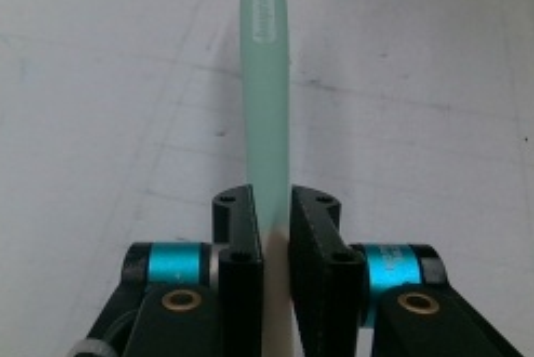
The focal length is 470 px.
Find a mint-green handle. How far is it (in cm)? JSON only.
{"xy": [262, 5], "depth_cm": 14.6}
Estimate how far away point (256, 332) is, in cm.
7.7
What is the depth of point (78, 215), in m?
0.15
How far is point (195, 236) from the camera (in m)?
0.14
